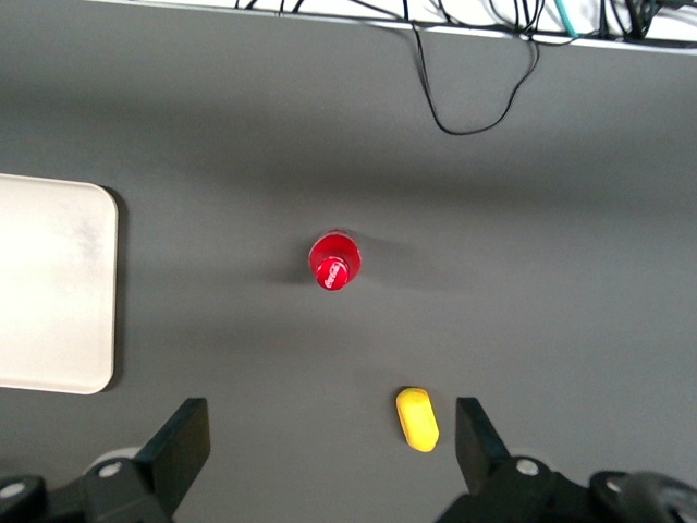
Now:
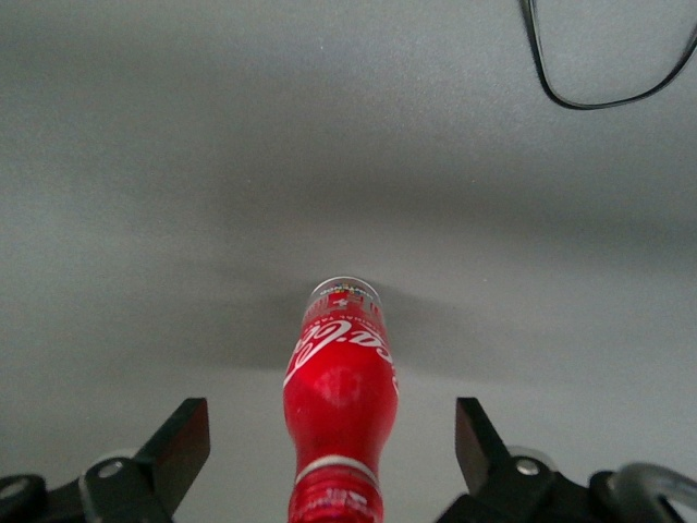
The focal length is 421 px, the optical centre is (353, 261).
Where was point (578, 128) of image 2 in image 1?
[458, 144]
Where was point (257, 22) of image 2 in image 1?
[290, 97]
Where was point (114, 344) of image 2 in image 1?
[209, 272]
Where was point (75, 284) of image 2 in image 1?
[189, 237]
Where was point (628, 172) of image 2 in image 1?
[488, 167]
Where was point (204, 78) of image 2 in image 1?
[263, 125]
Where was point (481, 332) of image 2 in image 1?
[416, 259]
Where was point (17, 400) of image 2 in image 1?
[151, 307]
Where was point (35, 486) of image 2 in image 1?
on the gripper
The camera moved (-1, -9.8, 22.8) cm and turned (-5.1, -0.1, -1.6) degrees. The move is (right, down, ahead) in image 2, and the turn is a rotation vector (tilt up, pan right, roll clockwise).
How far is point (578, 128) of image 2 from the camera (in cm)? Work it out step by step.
In image 1: (458, 144)
Lens distortion: small
Without the rotation = (458, 144) rotated by (5.1, 0.1, 1.6) degrees = (466, 106)
Parallax in x = 466 - 578 = -112 px
Pixels from centre = 466 - 353 = 113 px
Depth = (focal length * move right - pixels from centre * move ahead) / parallax = (421 * (-1) - 113 * 22.8) / (-112) = (-421 - 2576.4) / (-112) = -2997.4 / (-112) = 26.8 cm
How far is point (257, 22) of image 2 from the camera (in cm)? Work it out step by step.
In image 1: (290, 97)
Lens distortion: small
Without the rotation = (290, 97) rotated by (5.1, 0.1, 1.6) degrees = (294, 50)
Parallax in x = 294 - 257 = 37 px
Pixels from centre = 294 - 353 = -59 px
Depth = (focal length * move right - pixels from centre * move ahead) / parallax = (421 * (-1) - (-59) * 22.8) / 37 = (-421 - (-1345.2)) / 37 = 924.2 / 37 = 25.0 cm
